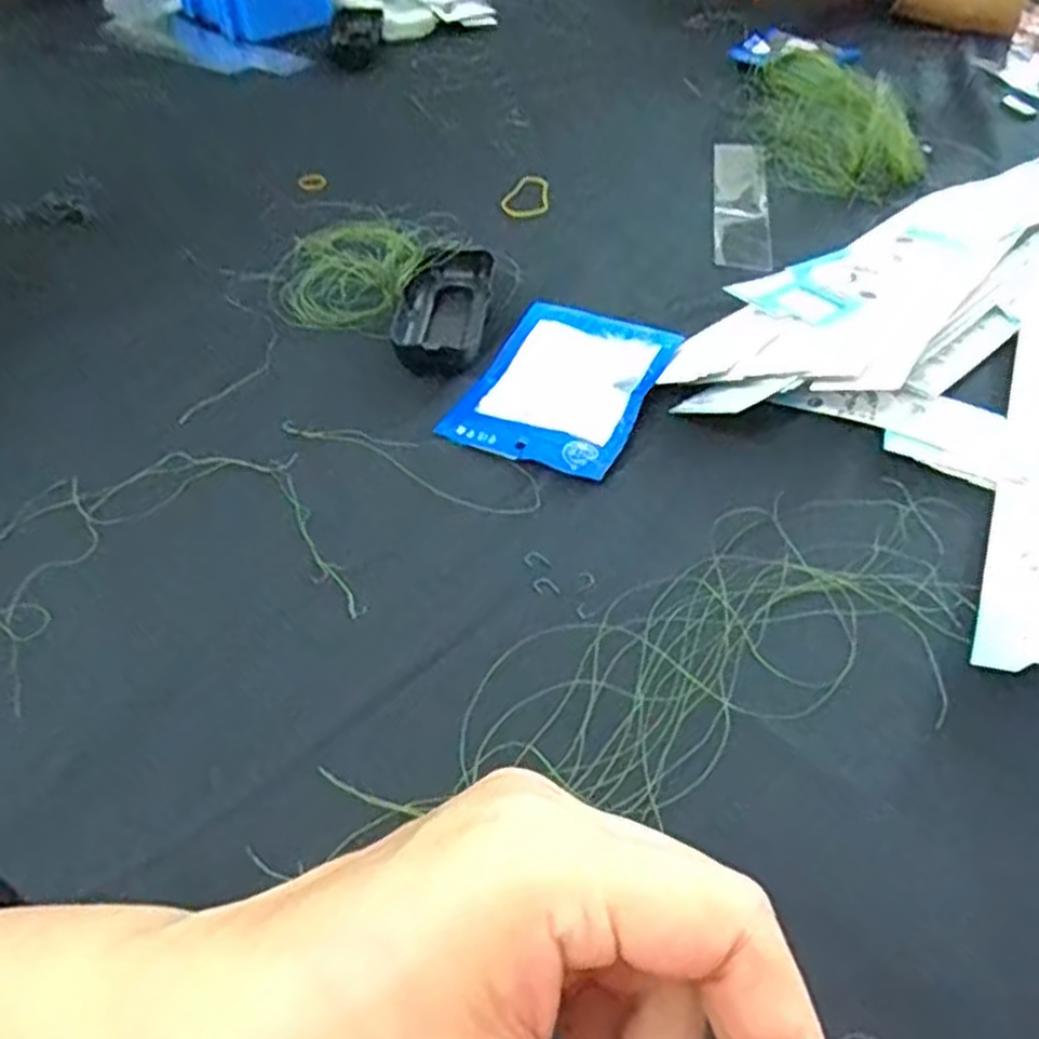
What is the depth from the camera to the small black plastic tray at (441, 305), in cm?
52.2
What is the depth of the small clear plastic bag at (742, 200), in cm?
64.0
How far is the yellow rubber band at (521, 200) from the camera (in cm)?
64.5
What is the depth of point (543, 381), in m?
0.484
